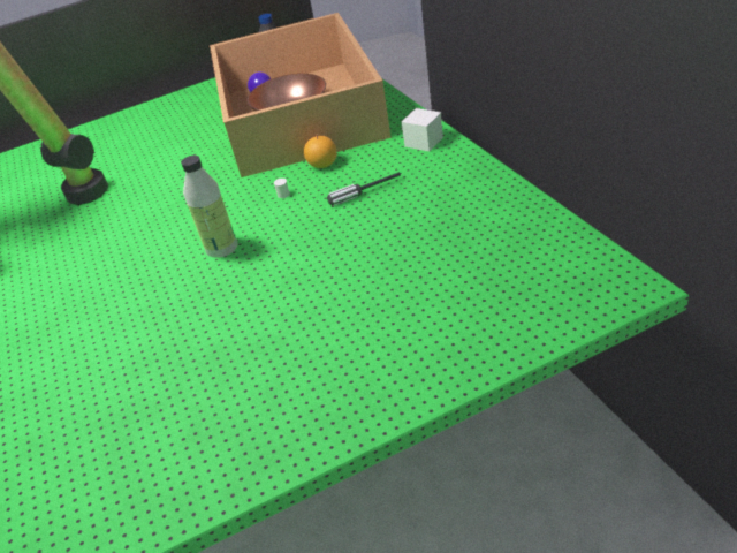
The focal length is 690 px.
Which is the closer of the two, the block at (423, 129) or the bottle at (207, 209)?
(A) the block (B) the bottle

B

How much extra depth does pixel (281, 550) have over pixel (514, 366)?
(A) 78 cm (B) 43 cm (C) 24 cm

A

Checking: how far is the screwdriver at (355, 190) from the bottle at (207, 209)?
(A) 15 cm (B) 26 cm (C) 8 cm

B

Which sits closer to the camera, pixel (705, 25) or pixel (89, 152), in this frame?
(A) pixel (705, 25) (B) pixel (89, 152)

A

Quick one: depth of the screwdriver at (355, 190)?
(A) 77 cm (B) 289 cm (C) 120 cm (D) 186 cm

C

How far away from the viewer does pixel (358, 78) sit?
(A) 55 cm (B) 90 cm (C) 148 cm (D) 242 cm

C

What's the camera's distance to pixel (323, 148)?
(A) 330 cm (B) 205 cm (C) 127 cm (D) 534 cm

C

